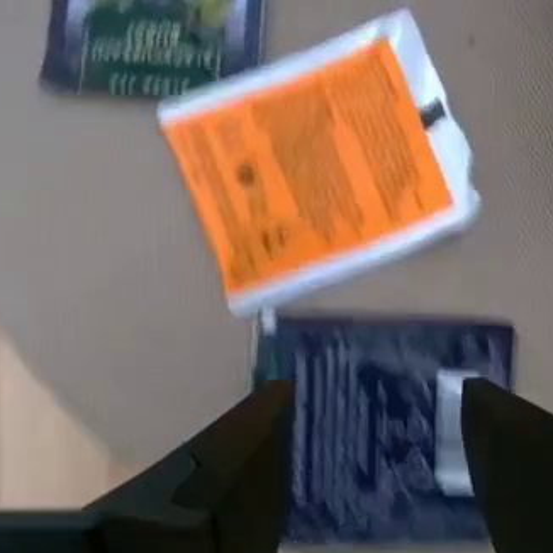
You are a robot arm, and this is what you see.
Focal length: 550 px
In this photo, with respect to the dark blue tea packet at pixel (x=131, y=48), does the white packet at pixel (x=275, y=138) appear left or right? Right
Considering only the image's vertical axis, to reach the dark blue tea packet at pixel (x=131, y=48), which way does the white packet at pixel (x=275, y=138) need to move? Up
